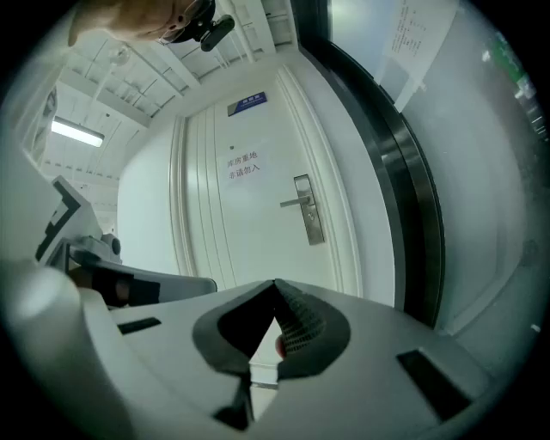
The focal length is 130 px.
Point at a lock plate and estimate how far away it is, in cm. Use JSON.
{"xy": [309, 214], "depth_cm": 57.5}
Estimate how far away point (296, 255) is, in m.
0.585
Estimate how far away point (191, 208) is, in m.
0.762
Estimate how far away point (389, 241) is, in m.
0.455
